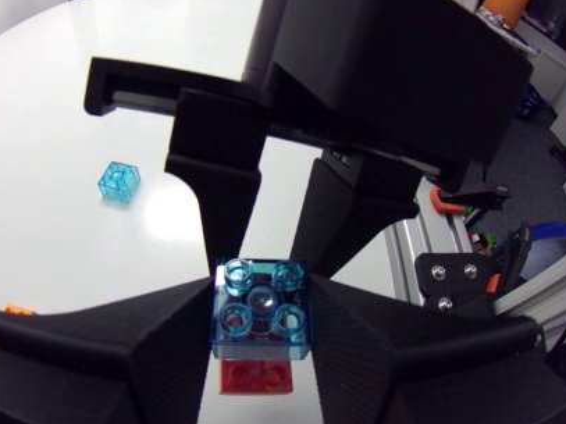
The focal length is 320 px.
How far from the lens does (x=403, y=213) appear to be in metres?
0.118

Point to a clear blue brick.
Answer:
(262, 310)

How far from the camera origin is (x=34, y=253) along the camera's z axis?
0.754 ft

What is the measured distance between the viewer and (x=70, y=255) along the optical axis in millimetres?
239

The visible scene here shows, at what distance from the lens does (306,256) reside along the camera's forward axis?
13.9 centimetres

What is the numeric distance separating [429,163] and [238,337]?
10.8cm

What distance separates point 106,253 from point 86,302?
4.9cm

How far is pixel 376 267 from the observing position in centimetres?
28.8

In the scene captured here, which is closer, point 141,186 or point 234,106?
point 234,106

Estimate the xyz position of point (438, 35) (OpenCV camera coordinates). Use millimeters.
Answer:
(25, -27, 39)

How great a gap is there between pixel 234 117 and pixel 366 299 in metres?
0.064

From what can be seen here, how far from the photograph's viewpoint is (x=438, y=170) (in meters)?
0.136

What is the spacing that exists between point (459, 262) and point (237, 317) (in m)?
0.235

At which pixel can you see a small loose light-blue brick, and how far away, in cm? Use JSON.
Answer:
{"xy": [118, 181], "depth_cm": 27.1}

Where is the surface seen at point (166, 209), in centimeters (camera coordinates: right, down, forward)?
(-11.0, -0.2, 28.5)

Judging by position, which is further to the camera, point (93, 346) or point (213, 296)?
point (213, 296)

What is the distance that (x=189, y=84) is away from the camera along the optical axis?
0.091 meters

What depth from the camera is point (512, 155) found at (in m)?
1.756

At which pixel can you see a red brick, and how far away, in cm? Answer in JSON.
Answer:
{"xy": [259, 376], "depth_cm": 12.0}

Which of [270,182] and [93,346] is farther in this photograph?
[270,182]
